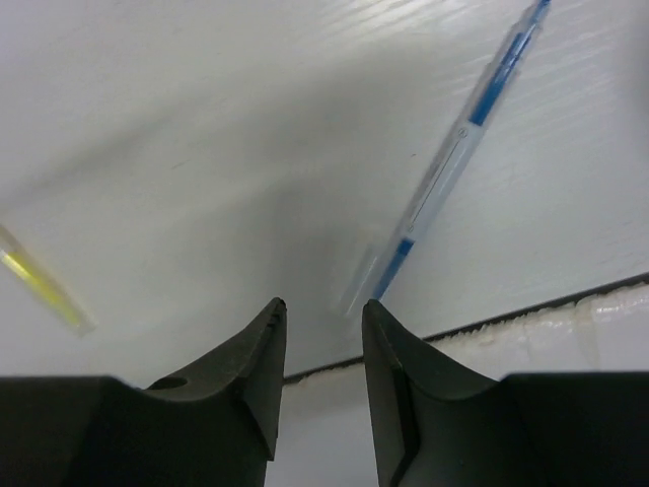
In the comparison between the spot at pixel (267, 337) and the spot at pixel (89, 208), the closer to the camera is the spot at pixel (267, 337).
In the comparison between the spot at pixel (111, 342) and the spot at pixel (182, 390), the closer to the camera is the spot at pixel (182, 390).
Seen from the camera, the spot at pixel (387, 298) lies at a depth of 17.8 centimetres.
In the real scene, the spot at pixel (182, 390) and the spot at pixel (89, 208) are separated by 14.4 centimetres, point to point.
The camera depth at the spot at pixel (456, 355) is 18.2 centimetres.
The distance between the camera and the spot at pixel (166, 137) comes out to 16.0 centimetres.
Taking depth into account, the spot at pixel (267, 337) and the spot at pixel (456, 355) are 11.1 centimetres apart.
